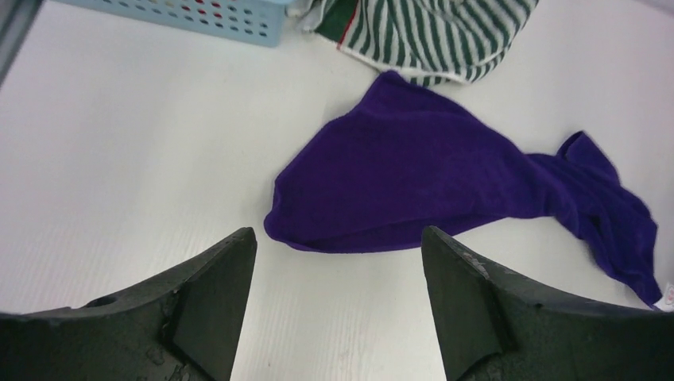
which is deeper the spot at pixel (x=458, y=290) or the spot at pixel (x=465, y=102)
spot at pixel (x=465, y=102)
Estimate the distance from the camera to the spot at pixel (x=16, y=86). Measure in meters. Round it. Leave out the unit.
0.31
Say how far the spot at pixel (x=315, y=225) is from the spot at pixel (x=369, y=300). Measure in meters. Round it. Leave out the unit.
0.09
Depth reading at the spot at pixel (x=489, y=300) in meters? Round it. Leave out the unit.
0.08
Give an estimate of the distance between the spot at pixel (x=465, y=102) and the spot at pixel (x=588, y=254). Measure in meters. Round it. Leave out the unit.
0.25
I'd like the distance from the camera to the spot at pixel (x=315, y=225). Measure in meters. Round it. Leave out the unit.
0.35
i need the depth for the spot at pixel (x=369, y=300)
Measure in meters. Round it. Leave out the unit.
0.35
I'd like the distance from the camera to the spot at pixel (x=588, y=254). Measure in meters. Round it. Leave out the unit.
0.43
